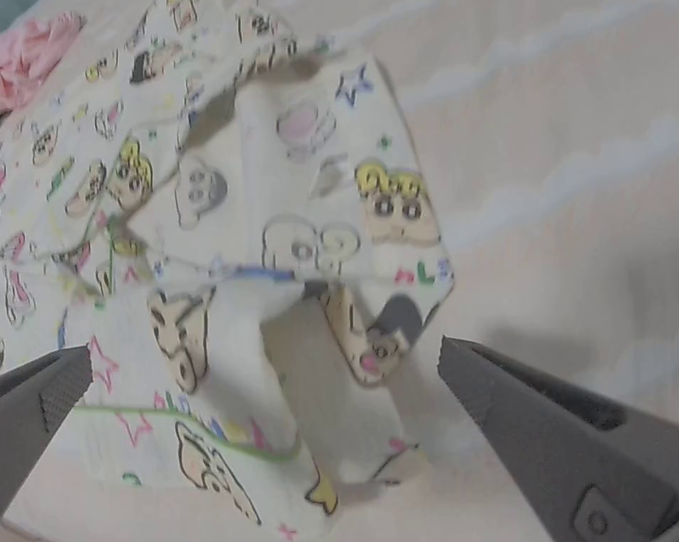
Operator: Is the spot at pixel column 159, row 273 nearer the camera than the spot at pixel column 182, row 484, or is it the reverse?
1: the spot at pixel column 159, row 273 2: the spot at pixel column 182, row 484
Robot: 2
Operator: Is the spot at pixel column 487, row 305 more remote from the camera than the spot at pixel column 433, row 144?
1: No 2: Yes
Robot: 1
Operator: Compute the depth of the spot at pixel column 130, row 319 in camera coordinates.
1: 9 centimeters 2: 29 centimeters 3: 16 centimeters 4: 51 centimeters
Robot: 3
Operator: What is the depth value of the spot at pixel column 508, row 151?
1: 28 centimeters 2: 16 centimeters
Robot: 2
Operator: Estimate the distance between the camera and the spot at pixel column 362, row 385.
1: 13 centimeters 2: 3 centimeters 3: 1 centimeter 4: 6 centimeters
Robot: 1
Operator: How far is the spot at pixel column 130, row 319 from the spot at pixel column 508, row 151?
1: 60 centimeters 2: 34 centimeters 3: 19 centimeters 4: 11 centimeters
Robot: 3
